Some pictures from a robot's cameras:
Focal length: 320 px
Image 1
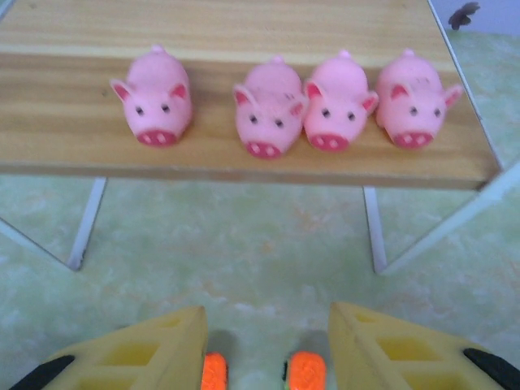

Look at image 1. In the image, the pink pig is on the left.
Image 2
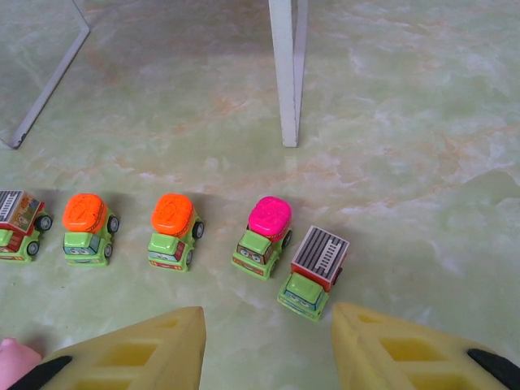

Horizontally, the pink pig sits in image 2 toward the left.
